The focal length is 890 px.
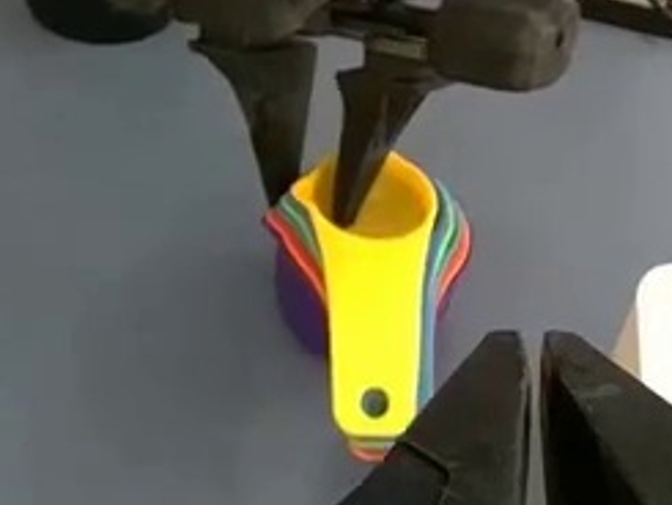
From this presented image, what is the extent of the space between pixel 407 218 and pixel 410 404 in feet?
0.284

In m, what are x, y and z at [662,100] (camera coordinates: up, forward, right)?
(0.102, 0.577, 0.218)

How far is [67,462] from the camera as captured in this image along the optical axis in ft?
1.165

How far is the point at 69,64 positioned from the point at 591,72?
0.324m

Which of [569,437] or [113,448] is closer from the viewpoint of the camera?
[569,437]

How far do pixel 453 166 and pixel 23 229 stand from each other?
8.76 inches

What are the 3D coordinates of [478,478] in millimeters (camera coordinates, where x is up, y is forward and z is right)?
(-18, 69, 11)

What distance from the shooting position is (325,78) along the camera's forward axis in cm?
54.7

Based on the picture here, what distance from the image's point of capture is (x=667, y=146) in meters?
0.541

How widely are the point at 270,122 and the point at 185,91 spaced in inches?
6.13

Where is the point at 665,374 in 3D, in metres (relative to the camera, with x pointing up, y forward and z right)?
(-0.047, 0.330, 0.126)

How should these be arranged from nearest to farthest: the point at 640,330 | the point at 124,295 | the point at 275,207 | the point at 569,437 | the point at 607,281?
1. the point at 569,437
2. the point at 640,330
3. the point at 275,207
4. the point at 124,295
5. the point at 607,281

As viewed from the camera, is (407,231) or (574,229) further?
(574,229)

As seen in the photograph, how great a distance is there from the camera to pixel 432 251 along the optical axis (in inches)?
14.00

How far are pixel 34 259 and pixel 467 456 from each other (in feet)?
1.234

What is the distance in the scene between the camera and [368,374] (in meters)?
0.322

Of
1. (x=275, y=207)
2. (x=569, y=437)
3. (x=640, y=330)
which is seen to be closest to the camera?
(x=569, y=437)

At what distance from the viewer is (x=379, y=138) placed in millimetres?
348

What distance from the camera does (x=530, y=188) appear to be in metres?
0.497

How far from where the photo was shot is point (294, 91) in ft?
1.221

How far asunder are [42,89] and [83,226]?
10.5cm

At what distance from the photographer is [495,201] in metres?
0.486
